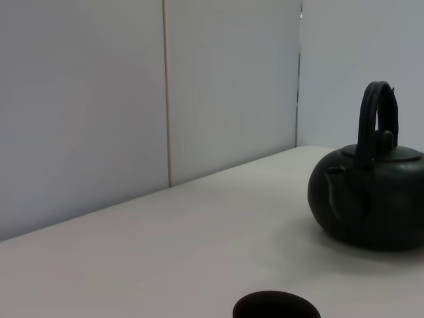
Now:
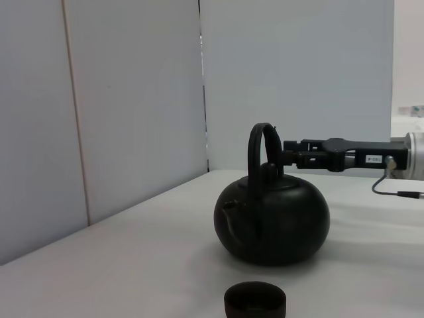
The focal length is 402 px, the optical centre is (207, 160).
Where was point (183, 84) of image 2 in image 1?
[277, 48]
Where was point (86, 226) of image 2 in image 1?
[166, 188]
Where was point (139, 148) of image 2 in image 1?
[225, 113]
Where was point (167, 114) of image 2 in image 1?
[257, 79]
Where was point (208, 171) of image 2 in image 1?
[295, 146]
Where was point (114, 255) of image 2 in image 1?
[194, 218]
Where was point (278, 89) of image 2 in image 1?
[388, 57]
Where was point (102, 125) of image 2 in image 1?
[190, 84]
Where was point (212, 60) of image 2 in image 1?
[312, 23]
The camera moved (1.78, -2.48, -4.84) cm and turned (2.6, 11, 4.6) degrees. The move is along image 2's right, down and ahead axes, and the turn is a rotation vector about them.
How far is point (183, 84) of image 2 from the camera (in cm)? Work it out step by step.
Same point in image 1: (277, 48)
Lens distortion: small
Corrected for the turn = (277, 48) rotated by (-2.6, -11, -4.6) degrees = (191, 67)
Shift in y = 67 - 84 = -17 px
Pixels from centre = 67 - 160 = -93 px
Depth = (focal length · move down - pixels from centre · move ahead) / shift = (402 · (-2.48) - (-93) · (-4.84)) / (-17) = (-996.96 - 450.12) / (-17) = -1447.08 / (-17) = 85.1 cm
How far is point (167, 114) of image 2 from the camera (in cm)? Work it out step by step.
Same point in image 1: (257, 79)
Lens distortion: small
Corrected for the turn = (257, 79) rotated by (-2.6, -11, -4.6) degrees = (174, 98)
Shift in y = 98 - 114 = -16 px
Pixels from centre = 98 - 160 = -62 px
Depth = (focal length · move down - pixels from centre · move ahead) / shift = (402 · (-2.48) - (-62) · (-4.84)) / (-16) = (-996.96 - 300.08) / (-16) = -1297.04 / (-16) = 81.1 cm
